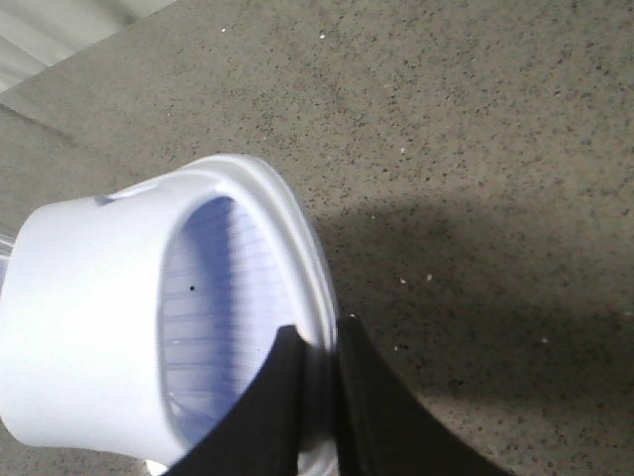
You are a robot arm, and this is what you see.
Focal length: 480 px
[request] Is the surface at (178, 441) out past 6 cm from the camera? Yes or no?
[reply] Yes
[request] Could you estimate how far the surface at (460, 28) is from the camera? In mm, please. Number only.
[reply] 322
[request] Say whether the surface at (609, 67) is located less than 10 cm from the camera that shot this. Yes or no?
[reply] No
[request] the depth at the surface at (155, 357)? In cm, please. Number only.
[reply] 11.3
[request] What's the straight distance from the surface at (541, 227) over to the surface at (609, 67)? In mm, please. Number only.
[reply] 93
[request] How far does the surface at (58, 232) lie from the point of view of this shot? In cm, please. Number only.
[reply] 13.7
